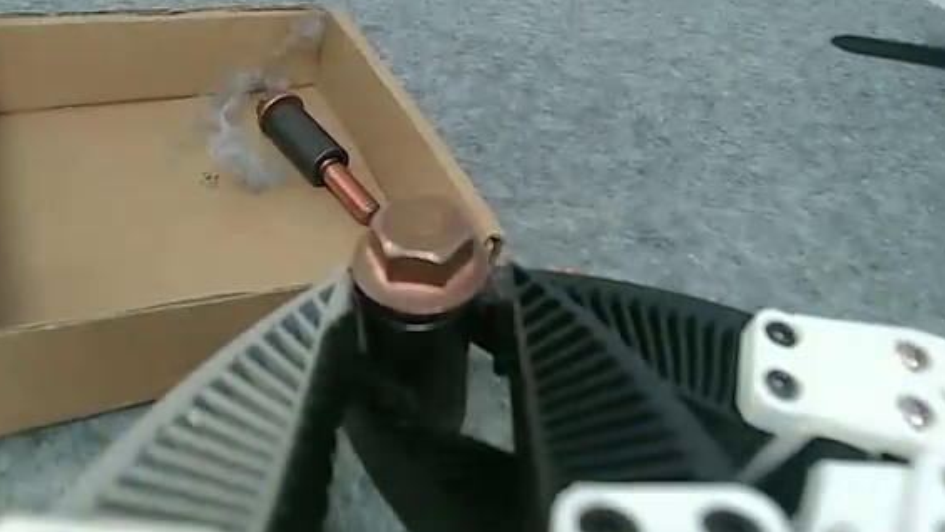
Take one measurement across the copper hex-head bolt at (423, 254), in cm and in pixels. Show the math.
Real span: about 2.1 cm
Edge pixels: (377, 302), (464, 214)
Span in the image = sqrt((464 - 377)^2 + (302 - 214)^2) = 124 px
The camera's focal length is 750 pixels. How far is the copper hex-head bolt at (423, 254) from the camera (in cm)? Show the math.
Distance = focal length * real span / span in the image = 750 * 2.1 / 124 = 12.7 cm
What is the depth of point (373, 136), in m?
0.318
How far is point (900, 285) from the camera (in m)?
0.333
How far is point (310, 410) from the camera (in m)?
0.093
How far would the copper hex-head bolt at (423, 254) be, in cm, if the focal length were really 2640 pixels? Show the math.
Distance = focal length * real span / span in the image = 2640 * 2.1 / 124 = 44.7 cm
